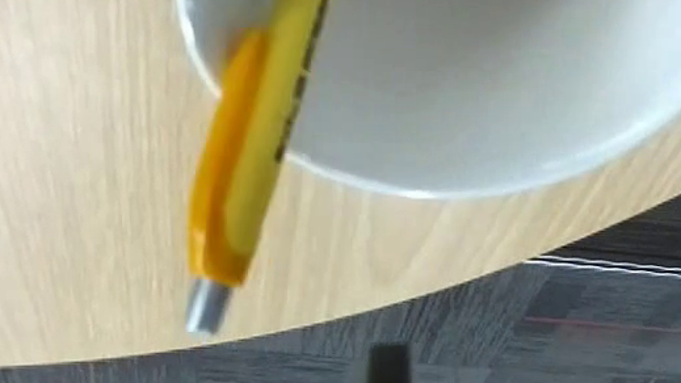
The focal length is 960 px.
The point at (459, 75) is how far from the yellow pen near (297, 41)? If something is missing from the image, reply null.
6.3 cm

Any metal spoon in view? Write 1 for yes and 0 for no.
0

